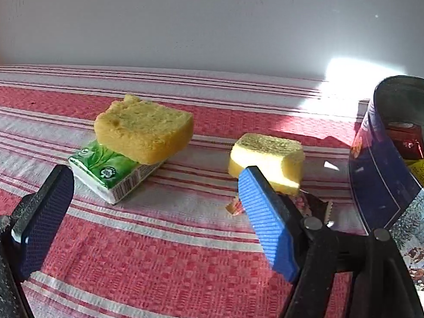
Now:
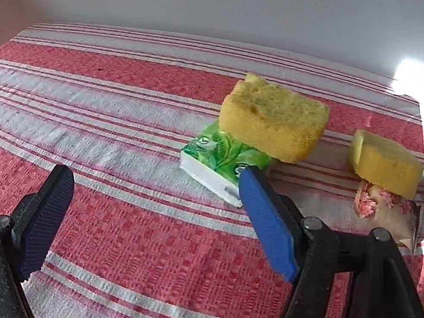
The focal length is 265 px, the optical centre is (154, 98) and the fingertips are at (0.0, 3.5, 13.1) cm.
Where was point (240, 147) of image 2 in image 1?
[111, 154]
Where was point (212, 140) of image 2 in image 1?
[91, 150]
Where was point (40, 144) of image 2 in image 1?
out of view
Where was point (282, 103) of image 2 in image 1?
[144, 115]
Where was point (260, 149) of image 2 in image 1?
[125, 155]
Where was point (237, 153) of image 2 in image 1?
[107, 159]
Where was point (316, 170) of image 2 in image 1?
[199, 173]
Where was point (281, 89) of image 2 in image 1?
[150, 104]
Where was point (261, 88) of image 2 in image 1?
[130, 105]
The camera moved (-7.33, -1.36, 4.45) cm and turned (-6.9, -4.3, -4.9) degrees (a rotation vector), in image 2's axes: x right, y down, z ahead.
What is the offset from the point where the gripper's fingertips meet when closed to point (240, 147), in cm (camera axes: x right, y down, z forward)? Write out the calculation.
Match in image 1: (111, 154)
Lens distortion: small
Corrected for the turn = (111, 154) rotated by (6.9, 4.3, 4.9) degrees = (129, 118)
Parallax in x = 129 - 240 = -111 px
Pixels from centre = 129 - 154 = -25 px
Depth = (focal length × move right - pixels from centre × move ahead) / parallax = (265 × (-7.33) - (-25) × 4.45) / (-111) = (-1942.45 - (-111.25)) / (-111) = -1831.2 / (-111) = 16.5 cm
Right of the camera ≈ 5.6 cm
Down from the camera ≈ 3.2 cm
Offset = (right, down, depth) - fingertips = (5.6, 3.2, 16.5) - (0.0, 3.5, 13.1) = (5.6, -0.3, 3.4) cm
Would closing now pinch that exact spot? no
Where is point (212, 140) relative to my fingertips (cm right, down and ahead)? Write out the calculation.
Match in image 1: (91, 150)
Lens distortion: small
Corrected for the turn = (91, 150) rotated by (6.9, 4.3, 4.9) degrees = (110, 112)
Parallax in x = 110 - 212 = -102 px
Pixels from centre = 110 - 154 = -44 px
Depth = (focal length × move right - pixels from centre × move ahead) / parallax = (265 × (-7.33) - (-44) × 4.45) / (-102) = (-1942.45 - (-195.8)) / (-102) = -1746.65 / (-102) = 17.1 cm
Right of the camera ≈ 3.9 cm
Down from the camera ≈ 2.8 cm
Offset = (right, down, depth) - fingertips = (3.9, 2.8, 17.1) - (0.0, 3.5, 13.1) = (3.9, -0.7, 4.0) cm
Would closing now pinch that exact spot? no
